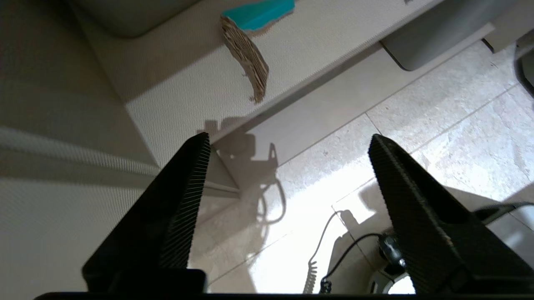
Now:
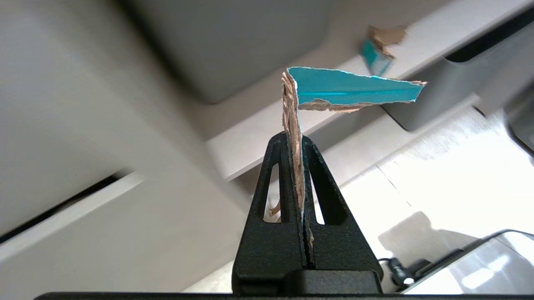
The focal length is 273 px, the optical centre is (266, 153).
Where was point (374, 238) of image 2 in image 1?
[358, 195]
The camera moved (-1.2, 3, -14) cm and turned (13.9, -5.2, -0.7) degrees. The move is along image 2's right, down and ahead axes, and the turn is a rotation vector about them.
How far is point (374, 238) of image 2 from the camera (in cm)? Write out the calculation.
Same point in image 1: (358, 195)
Lens distortion: small
Without the rotation = (358, 195) rotated by (-13.9, 5.2, 0.7) degrees = (394, 271)
Disparity in y = 271 - 238 = 33 px
Pixels from centre = 271 - 153 = 118 px
Depth = (focal length · move down - pixels from centre · move ahead) / disparity = (273 · 3 - 118 · (-14)) / 33 = (819 - (-1652)) / 33 = 2471 / 33 = 74.9 cm
